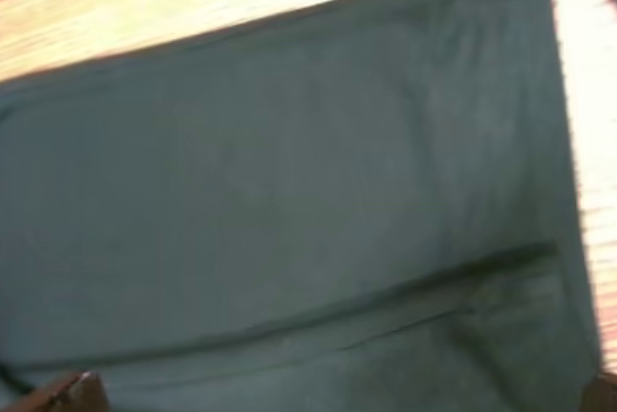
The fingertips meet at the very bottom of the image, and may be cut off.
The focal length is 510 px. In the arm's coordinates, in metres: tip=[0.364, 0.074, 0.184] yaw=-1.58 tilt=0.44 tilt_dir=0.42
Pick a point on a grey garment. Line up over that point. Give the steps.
Grey garment: pixel (243, 215)
Spot straight below the gripper: (410, 266)
Offset right in the picture ≈ -0.099 m
Offset up in the picture ≈ 0.027 m
Picture right, in the arm's axes = (cos(yaw), sin(yaw)) = (cos(-1.58), sin(-1.58)) = (-0.009, -1.000)
Picture up, in the arm's axes = (-sin(yaw), cos(yaw)) = (1.000, -0.009)
Move = offset right · picture right + offset up · picture up = -0.099 · (-0.009, -1.000) + 0.027 · (1.000, -0.009) = (0.028, 0.099) m
Goal = tip + move = (0.364, 0.074) + (0.028, 0.099) = (0.392, 0.173) m
Length of the move = √(0.028² + 0.099²) = 0.103 m
Lined up before the move (within 0.02 m)? 0.103 ≥ 0.02, so no
